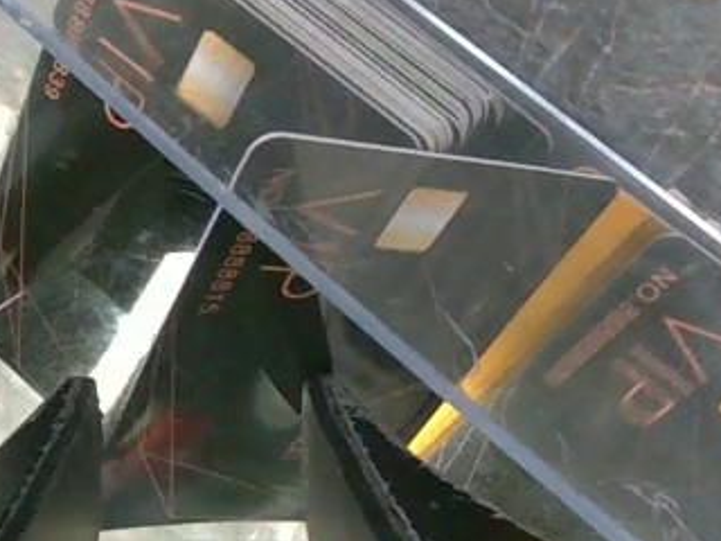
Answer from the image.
Need depth of pixel column 625, row 52 from the camera. In cm, please.
~13.3 cm

How far is pixel column 75, row 267 from me, looking through this camera (cm)?
~15.1 cm

Can you tell if pixel column 609, row 201 is more than 8.9 cm away from the camera? Answer yes or no.
yes

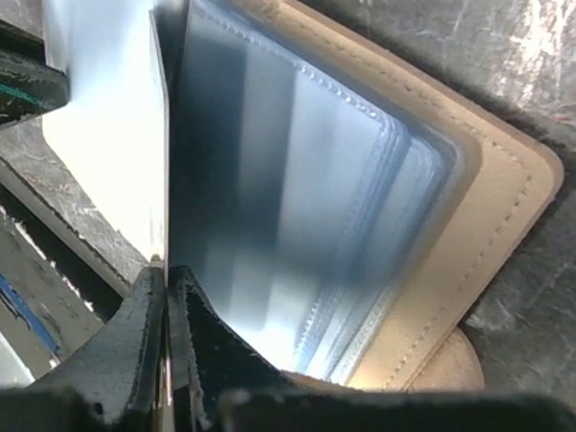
Need depth of pixel column 252, row 12 from the camera. In cm, please.
~13.0 cm

How far is pixel column 115, row 167 from me, looking through this camera (cm)?
~19.4 cm

Can you tell if pixel column 527, row 349 is more than 5 cm away from the camera? Answer yes or no.
yes

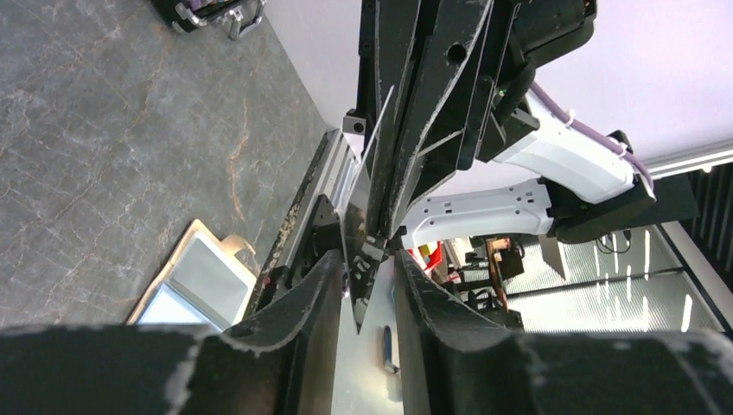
Need depth of pixel column 148, row 137 from the camera. In cm, please.
~35.2 cm

How far is pixel column 387, row 162 from me, looking through this camera (cm)?
~14.8 cm

Can you tell if pixel column 155, row 215 is more than 21 cm away from the camera? Answer yes or no.
yes

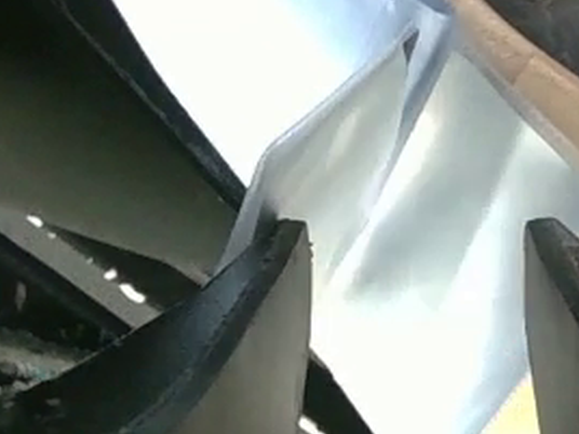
Need depth of pixel column 322, row 232 from the camera. In cm, please.
~17.5 cm

How far is pixel column 139, row 312 from me, looking through this camera (cm)?
~28.6 cm

Can you tell if pixel column 160, row 154 is more than 6.5 cm away from the camera? Answer yes or no.
yes

